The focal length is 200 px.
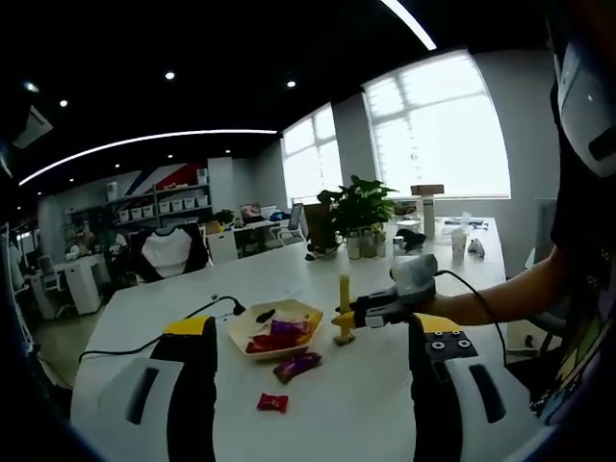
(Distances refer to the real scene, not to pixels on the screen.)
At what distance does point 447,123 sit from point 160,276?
2807 mm

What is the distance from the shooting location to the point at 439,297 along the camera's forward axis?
264 mm

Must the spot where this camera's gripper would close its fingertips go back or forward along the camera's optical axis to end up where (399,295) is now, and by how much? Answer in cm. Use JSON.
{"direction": "forward", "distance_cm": 15.3}

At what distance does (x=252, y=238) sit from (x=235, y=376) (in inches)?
143.78

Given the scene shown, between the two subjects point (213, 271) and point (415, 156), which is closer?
point (213, 271)

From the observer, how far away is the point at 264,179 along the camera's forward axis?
190.09 inches

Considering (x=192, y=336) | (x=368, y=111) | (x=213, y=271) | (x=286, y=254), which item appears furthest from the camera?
(x=368, y=111)

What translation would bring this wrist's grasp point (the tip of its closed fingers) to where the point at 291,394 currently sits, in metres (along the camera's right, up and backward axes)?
(-0.031, -0.198, -0.103)

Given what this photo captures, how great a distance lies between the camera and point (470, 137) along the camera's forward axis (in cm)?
148.8

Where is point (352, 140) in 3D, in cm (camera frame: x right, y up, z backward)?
(56.0, 126.2, -264.3)

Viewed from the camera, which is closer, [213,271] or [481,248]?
[481,248]

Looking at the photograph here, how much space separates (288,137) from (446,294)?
4.127 m

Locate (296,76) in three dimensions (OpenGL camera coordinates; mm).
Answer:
(-239, 2216, -2326)

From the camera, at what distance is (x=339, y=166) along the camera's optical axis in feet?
9.944

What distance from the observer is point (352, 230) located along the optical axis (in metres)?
0.874

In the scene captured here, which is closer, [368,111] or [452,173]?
[452,173]

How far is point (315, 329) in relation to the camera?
0.357 metres

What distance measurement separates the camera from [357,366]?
0.274 meters

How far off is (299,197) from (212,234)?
1.906 meters

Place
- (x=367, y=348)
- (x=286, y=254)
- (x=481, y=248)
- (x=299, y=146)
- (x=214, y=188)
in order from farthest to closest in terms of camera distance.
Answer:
(x=214, y=188) → (x=299, y=146) → (x=286, y=254) → (x=481, y=248) → (x=367, y=348)

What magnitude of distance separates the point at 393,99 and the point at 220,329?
278.7 centimetres

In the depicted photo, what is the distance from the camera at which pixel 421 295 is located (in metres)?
0.265

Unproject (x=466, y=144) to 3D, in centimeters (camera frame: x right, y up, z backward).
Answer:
(162.4, 89.2, -154.9)

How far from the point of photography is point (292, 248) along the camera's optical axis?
118.8cm

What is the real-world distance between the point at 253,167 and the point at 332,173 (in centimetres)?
282.0

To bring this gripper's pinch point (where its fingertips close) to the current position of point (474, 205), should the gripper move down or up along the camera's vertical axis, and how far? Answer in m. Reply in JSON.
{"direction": "up", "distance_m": 0.299}

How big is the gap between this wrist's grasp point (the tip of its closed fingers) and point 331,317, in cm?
35.7
